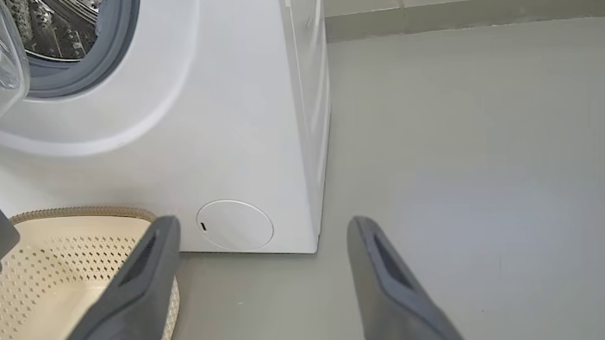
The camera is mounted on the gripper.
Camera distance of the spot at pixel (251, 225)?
55.9 cm

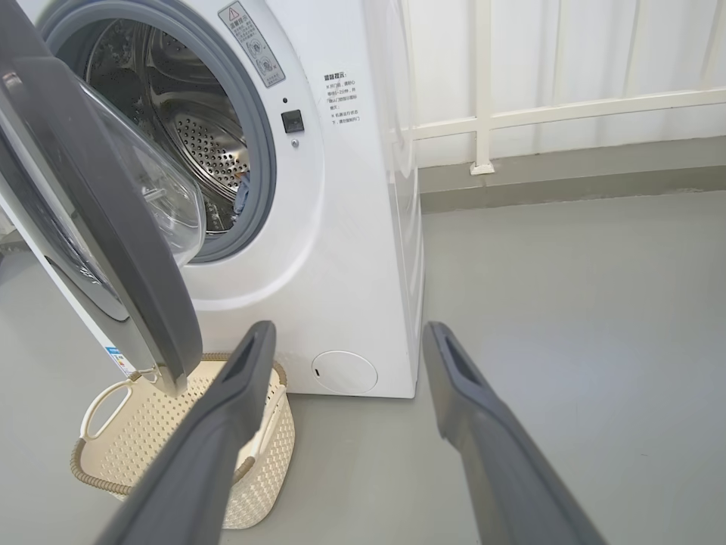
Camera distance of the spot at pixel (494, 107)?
110.4 cm

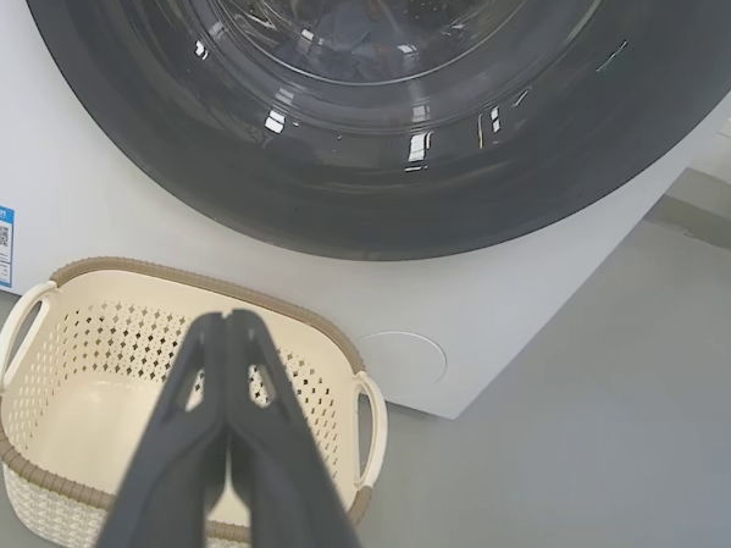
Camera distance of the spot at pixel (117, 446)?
52.2 cm

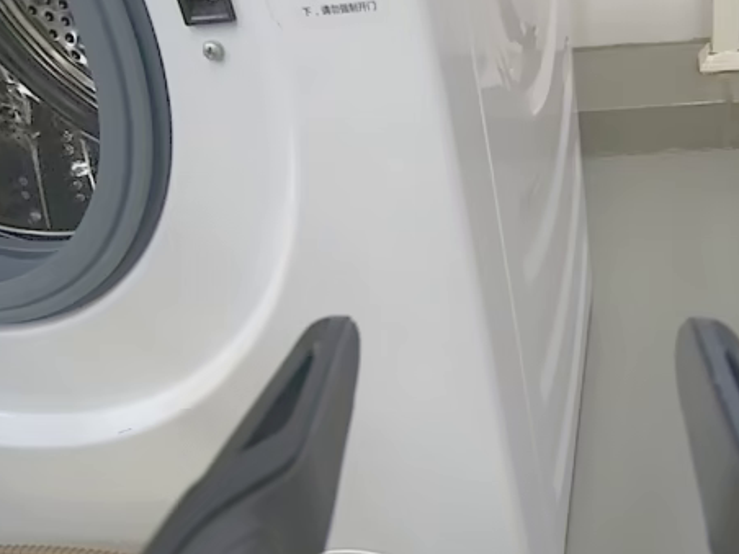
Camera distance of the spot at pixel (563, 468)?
58.1 cm

